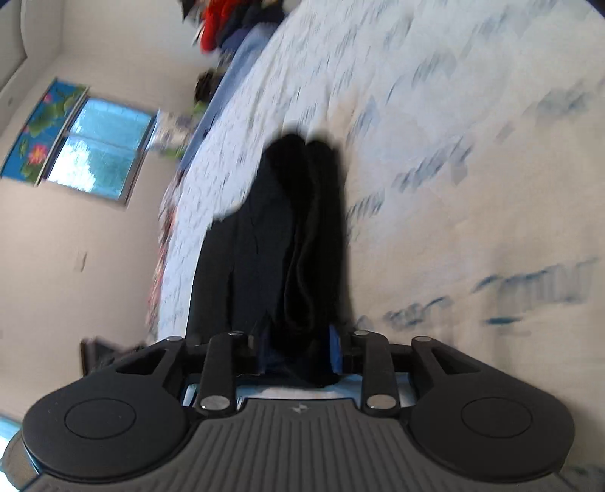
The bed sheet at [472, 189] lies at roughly 100 millimeters from the camera.
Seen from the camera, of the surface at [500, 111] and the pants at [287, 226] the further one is the pants at [287, 226].
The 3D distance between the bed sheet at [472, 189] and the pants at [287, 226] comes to 109 millimeters.
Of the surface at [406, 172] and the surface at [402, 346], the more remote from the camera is the surface at [406, 172].
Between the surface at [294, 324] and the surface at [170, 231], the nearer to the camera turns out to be the surface at [294, 324].
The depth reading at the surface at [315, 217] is 164 millimeters.
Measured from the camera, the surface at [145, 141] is 2482 millimeters away.
